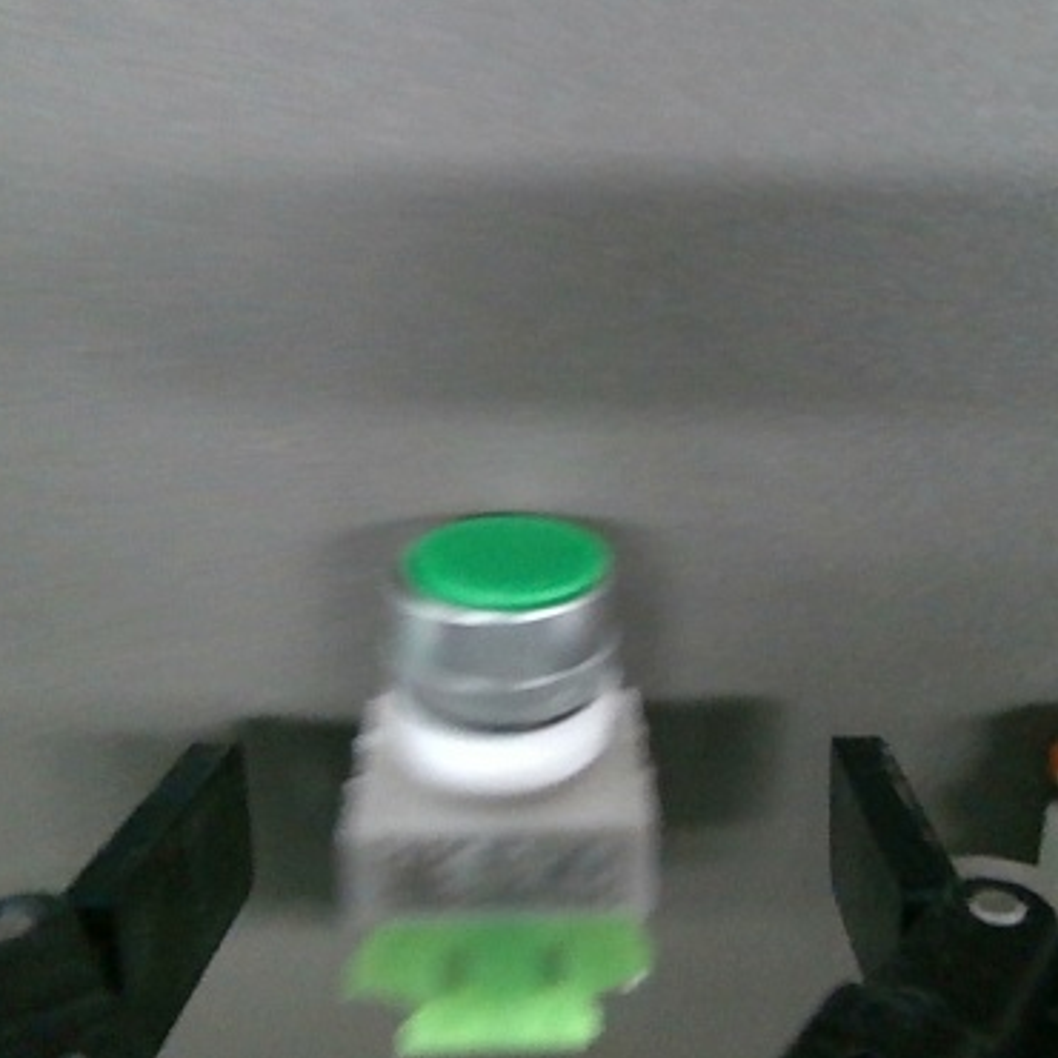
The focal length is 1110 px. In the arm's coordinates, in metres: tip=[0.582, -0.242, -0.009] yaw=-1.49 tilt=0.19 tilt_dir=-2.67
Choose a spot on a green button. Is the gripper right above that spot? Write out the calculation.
Green button: at (478, 561)
Spot straight below the gripper: (542, 823)
Offset right in the picture ≈ -0.006 m
Offset up in the picture ≈ 0.048 m
Picture right, in the arm's axes = (cos(yaw), sin(yaw)) = (cos(-1.49), sin(-1.49)) = (0.081, -0.997)
Picture up, in the arm's axes = (-sin(yaw), cos(yaw)) = (0.997, 0.081)
Move = offset right × picture right + offset up × picture up = -0.006 × (0.081, -0.997) + 0.048 × (0.997, 0.081) = (0.047, 0.010) m
Target = tip + move = (0.582, -0.242) + (0.047, 0.010) = (0.629, -0.232) m
Distance to move = √(0.047² + 0.010²) = 0.048 m
Lined up (within 0.02 m)? 0.048 ≥ 0.02, so no
